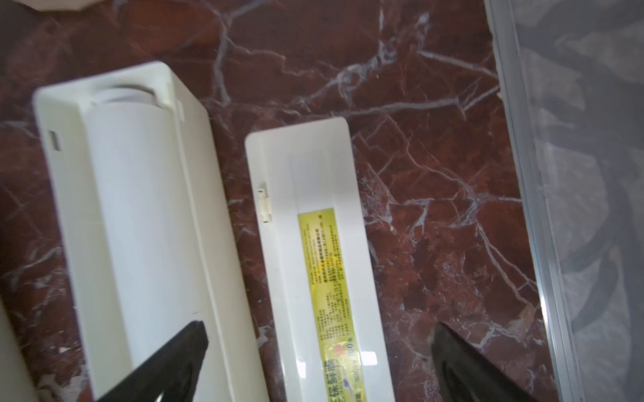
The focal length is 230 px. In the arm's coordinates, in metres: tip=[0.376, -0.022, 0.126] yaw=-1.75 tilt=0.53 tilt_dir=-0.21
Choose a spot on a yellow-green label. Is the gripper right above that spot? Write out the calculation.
Yellow-green label: pixel (320, 242)
Where the gripper would land: (313, 271)
Offset right in the image: about 0.006 m
Offset up in the image: about 0.024 m
Image right, in the arm's axes = (cos(yaw), sin(yaw)) = (cos(-1.75), sin(-1.75)) = (-0.178, -0.984)
Image up, in the arm's axes = (-sin(yaw), cos(yaw)) = (0.984, -0.178)
Move = offset right * image right + offset up * image up = 0.006 * (-0.178, -0.984) + 0.024 * (0.984, -0.178) = (0.023, -0.010) m
New position = tip + move = (0.376, -0.022) + (0.023, -0.010) = (0.399, -0.032) m
Length of the move = sqrt(0.023^2 + (-0.010)^2) = 0.025 m
Lined up (within 0.02 m)? 0.025 >= 0.02, so no
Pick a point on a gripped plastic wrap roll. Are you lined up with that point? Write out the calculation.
Gripped plastic wrap roll: pixel (162, 288)
Where the gripper would land: (313, 271)
Offset right in the image: about -0.101 m
Offset up in the image: about 0.001 m
Image right, in the arm's axes = (cos(yaw), sin(yaw)) = (cos(-1.75), sin(-1.75)) = (-0.178, -0.984)
Image up, in the arm's axes = (-sin(yaw), cos(yaw)) = (0.984, -0.178)
Move = offset right * image right + offset up * image up = -0.101 * (-0.178, -0.984) + 0.001 * (0.984, -0.178) = (0.019, 0.099) m
New position = tip + move = (0.376, -0.022) + (0.019, 0.099) = (0.395, 0.077) m
Length of the move = sqrt(0.019^2 + 0.099^2) = 0.101 m
Lined up (within 0.02 m)? 0.101 >= 0.02, so no
